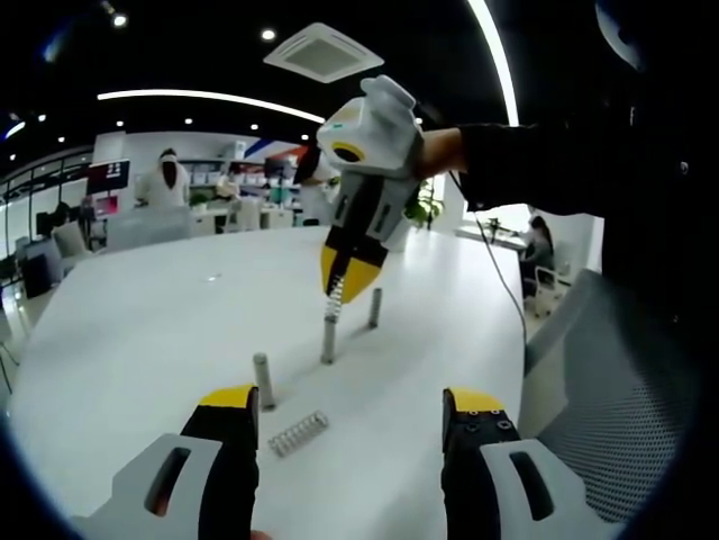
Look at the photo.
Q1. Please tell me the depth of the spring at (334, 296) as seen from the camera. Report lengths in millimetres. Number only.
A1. 236

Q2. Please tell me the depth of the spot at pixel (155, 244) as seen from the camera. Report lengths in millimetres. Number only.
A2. 773

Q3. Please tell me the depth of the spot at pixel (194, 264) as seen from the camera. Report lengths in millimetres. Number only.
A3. 554

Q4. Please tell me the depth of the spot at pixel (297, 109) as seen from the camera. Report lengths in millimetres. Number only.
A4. 3546

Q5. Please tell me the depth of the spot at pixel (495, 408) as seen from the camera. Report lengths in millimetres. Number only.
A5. 78

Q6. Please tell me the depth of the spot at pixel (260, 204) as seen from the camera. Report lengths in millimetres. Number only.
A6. 2828

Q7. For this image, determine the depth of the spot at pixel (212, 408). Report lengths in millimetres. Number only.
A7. 69

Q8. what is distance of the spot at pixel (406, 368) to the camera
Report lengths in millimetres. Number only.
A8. 262

